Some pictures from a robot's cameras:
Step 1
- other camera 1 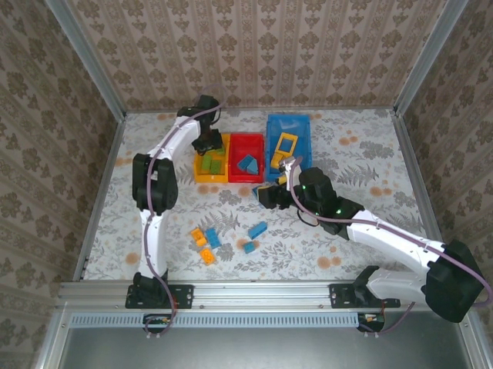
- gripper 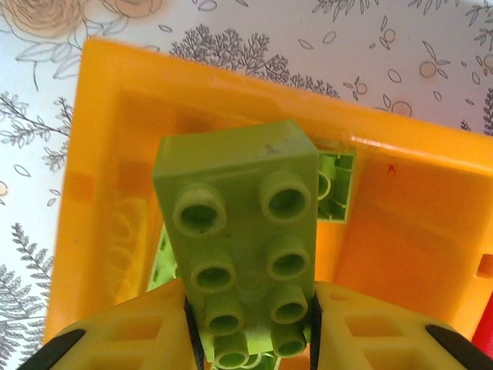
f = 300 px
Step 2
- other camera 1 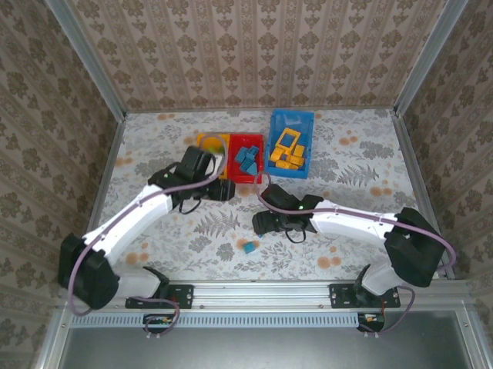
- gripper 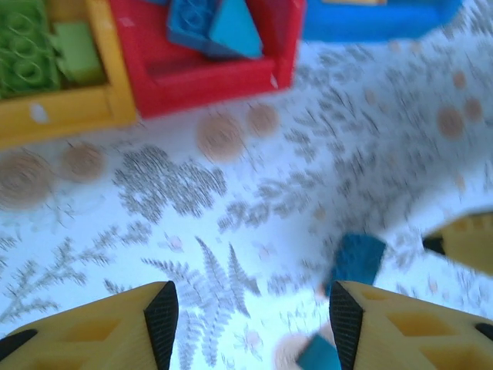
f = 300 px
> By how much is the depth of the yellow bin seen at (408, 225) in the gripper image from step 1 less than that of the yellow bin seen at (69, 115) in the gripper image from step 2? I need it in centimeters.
7.6 cm
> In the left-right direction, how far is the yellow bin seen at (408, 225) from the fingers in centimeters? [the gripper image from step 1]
5.7 cm to the right
